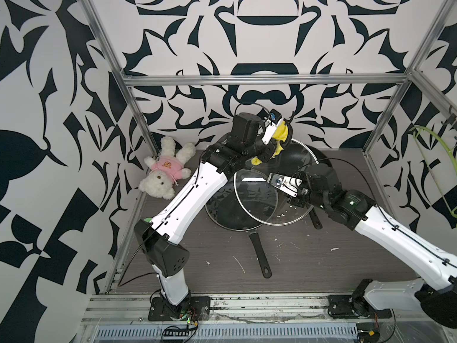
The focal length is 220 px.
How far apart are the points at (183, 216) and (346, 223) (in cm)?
35.8
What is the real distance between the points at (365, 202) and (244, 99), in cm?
73.5
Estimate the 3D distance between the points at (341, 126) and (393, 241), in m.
0.828
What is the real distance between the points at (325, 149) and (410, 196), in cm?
46.8
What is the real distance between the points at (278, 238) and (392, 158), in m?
0.669
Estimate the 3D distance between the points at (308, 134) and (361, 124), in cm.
26.7
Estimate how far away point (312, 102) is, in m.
1.064
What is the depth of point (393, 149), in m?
1.061
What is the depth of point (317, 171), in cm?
52.9
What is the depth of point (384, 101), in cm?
105.0
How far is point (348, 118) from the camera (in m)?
1.135
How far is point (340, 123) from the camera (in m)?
1.161
